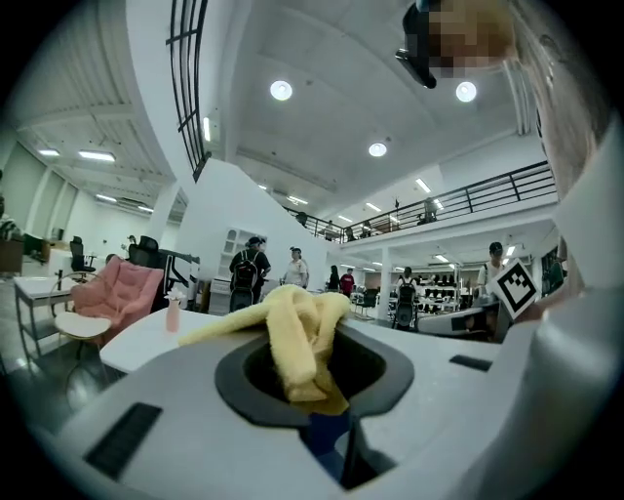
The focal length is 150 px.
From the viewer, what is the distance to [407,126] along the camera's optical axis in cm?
347.2

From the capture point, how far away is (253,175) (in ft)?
23.881

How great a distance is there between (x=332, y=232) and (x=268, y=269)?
17.143ft

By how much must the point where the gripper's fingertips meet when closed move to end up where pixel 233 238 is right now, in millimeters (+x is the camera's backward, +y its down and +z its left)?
(-2993, -233, 1764)

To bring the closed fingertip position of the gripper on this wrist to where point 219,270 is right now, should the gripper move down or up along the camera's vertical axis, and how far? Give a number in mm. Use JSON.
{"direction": "down", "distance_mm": 455}

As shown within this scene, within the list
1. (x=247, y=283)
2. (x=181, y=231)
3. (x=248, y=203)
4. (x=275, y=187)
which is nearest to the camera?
(x=247, y=283)

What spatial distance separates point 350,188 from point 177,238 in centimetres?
755.8

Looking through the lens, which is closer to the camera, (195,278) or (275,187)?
(195,278)

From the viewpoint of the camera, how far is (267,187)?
318.52 inches

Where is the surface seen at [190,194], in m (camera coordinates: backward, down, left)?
(-2.748, -1.208, 2.800)

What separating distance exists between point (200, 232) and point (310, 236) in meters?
2.936

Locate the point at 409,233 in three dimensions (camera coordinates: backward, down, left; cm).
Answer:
(-408.4, -40.2, -310.4)

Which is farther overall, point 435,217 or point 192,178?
point 435,217

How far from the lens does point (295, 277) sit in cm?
295.5

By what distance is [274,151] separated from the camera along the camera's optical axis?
5.744 meters

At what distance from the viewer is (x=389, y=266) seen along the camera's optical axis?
4.635 m

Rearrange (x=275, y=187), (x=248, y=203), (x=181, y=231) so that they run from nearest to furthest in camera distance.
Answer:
(x=181, y=231) < (x=248, y=203) < (x=275, y=187)

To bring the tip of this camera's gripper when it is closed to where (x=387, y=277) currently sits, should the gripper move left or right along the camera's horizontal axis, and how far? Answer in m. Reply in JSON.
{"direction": "right", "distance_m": 2.562}

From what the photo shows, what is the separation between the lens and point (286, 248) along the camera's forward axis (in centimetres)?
386.2

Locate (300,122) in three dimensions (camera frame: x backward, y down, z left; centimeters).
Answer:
(-436.2, -448.4, 36.5)

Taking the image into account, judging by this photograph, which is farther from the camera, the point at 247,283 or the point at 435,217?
the point at 435,217

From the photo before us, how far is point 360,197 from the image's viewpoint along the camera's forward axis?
292.92 inches

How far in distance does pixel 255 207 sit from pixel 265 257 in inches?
74.54

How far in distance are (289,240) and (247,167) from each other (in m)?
5.499

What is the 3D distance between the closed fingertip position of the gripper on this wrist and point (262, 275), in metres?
2.241

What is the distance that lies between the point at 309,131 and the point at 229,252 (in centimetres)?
508.3

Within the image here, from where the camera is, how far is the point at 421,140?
365.5cm
